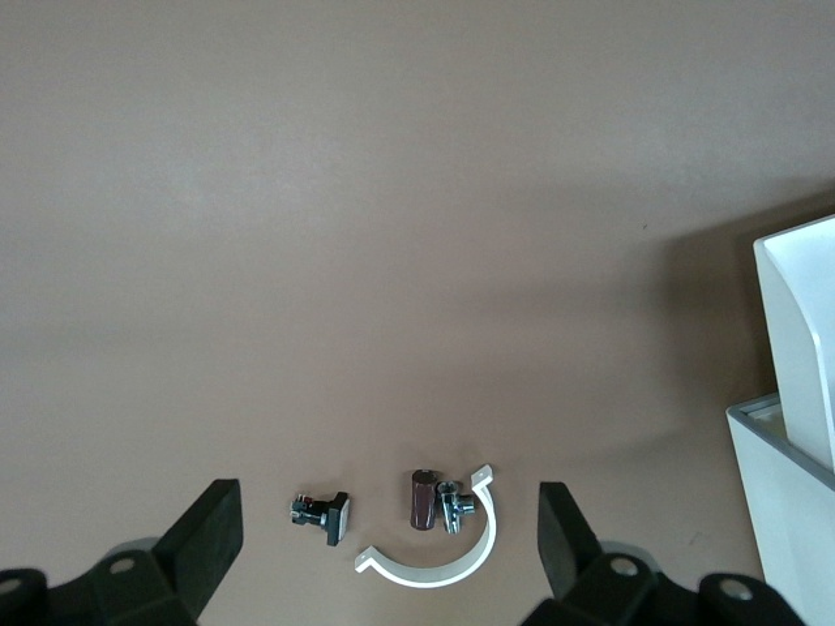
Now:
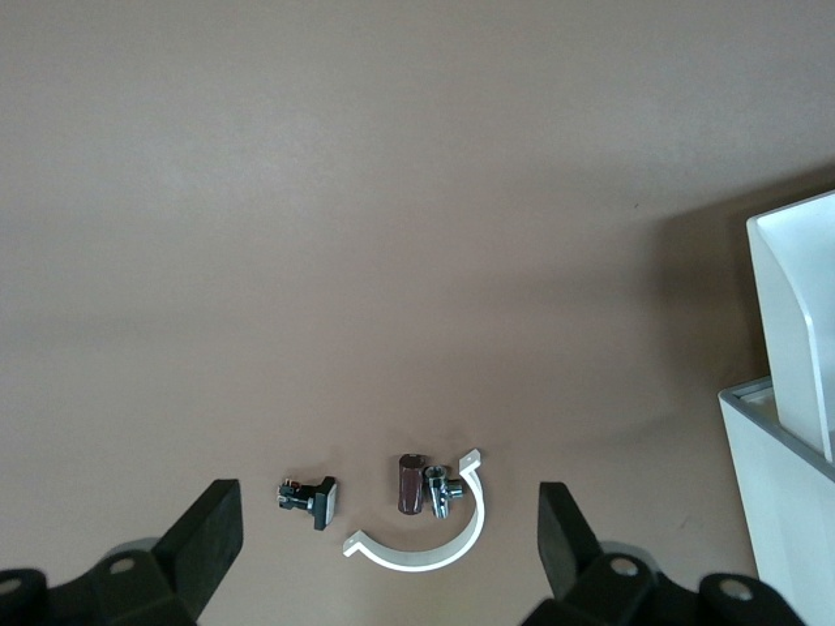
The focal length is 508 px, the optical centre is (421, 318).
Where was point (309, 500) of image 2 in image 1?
[322, 515]
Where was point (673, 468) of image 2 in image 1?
[682, 484]
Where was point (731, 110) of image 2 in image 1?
[736, 135]
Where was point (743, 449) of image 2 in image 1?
[751, 465]
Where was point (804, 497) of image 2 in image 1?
[814, 513]
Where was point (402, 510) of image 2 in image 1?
[414, 526]
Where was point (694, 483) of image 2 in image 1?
[703, 499]
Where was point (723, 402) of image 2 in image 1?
[731, 418]
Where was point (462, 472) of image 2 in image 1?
[474, 488]
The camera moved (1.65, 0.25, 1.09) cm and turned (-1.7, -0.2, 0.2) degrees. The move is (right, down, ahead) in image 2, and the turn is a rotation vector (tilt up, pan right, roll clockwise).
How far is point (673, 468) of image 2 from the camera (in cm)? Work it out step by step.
Same point in image 1: (682, 484)
Lens distortion: small
Corrected for the turn = (682, 484) rotated by (1.7, 0.2, -0.2) degrees = (682, 467)
Shift in x = 682 − 673 = 9 px, too small to triangulate
Estimated depth ≈ 57.6 cm
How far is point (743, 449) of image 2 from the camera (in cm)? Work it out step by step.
Same point in image 1: (751, 465)
Lens distortion: small
Corrected for the turn = (751, 465) rotated by (1.7, 0.2, -0.2) degrees = (751, 448)
Shift in x = 751 − 743 = 8 px, too small to triangulate
Estimated depth ≈ 53.2 cm
